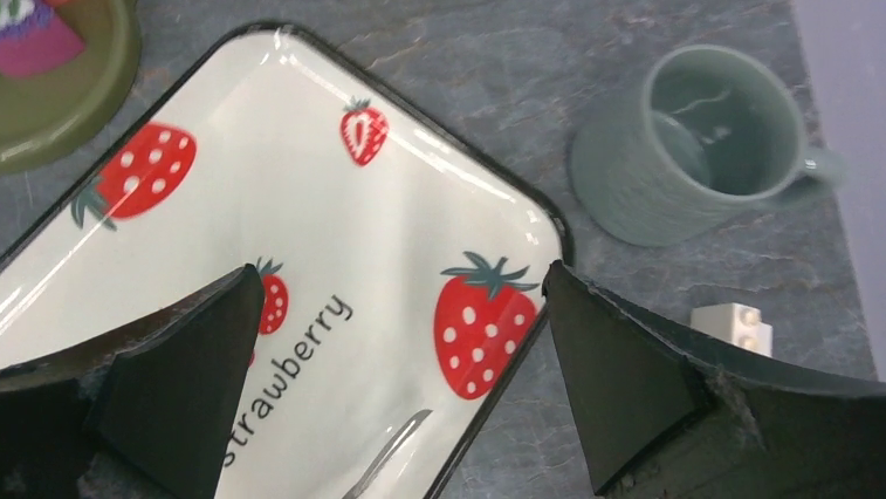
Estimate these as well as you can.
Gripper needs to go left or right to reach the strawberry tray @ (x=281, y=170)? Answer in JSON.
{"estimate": "left"}
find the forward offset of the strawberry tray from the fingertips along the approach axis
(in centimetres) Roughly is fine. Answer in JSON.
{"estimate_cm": 14}
